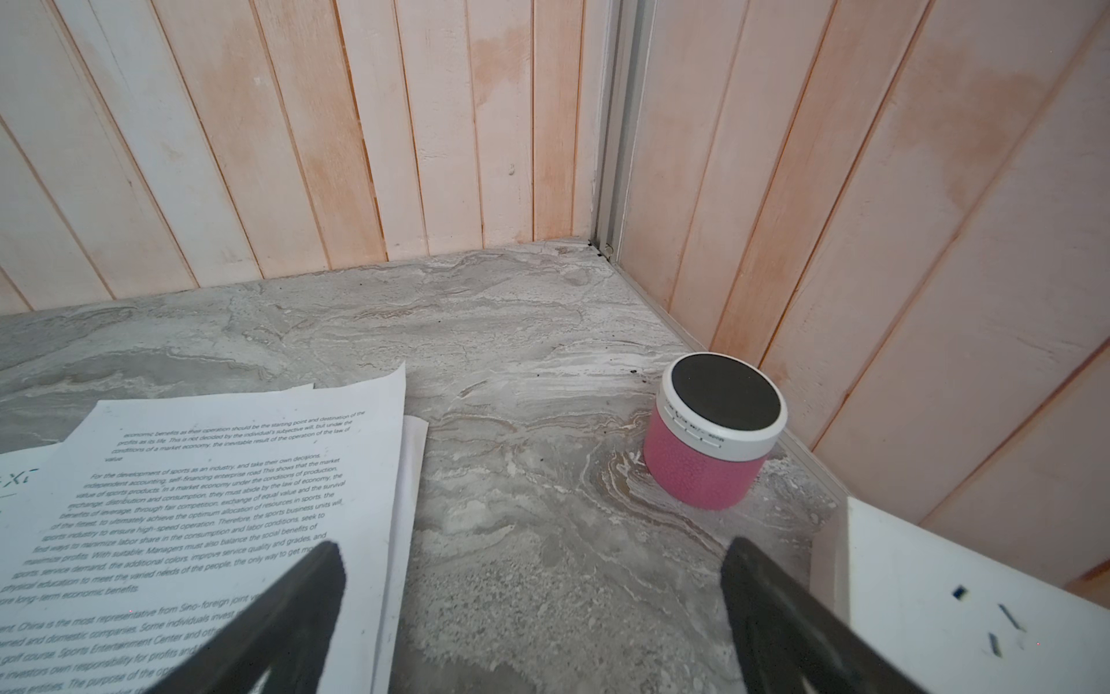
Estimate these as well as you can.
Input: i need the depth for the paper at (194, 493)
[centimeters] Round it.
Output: 22 centimeters
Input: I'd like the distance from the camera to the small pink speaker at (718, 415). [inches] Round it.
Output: 7 inches
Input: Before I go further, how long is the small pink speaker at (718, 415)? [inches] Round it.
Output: 3 inches
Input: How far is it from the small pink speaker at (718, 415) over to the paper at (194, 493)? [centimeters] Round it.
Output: 29 centimeters
